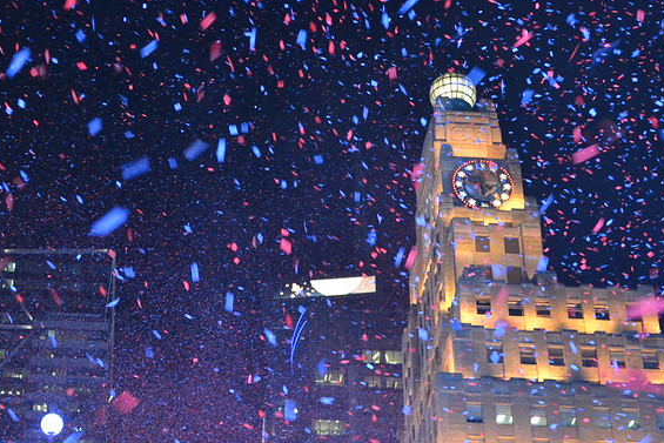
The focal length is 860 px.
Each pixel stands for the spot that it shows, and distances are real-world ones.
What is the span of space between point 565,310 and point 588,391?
19.1 ft

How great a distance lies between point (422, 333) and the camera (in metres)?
66.1

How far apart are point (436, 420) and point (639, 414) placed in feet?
40.8

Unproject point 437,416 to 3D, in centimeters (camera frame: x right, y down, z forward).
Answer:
(643, 1189, 5254)

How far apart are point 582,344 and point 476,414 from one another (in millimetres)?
8911

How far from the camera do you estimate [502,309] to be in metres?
56.4

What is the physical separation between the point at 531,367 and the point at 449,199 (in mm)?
14352

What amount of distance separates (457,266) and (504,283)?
4.14m

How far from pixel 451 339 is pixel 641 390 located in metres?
12.0

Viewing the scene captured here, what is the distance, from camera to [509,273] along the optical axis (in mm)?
59835

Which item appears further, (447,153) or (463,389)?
(447,153)

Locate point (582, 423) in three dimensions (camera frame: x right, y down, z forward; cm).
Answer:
(1512, 1222, 5217)

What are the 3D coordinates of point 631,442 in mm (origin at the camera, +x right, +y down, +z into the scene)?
(18031, 13300, 51970)

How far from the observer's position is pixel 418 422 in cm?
6283

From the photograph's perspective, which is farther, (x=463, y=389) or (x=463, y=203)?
(x=463, y=203)

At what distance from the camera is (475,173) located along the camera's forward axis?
2511 inches

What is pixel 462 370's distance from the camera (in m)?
53.5

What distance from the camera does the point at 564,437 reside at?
51.8 m

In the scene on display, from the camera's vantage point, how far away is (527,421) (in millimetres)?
51654

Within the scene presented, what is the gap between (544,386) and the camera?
174 feet
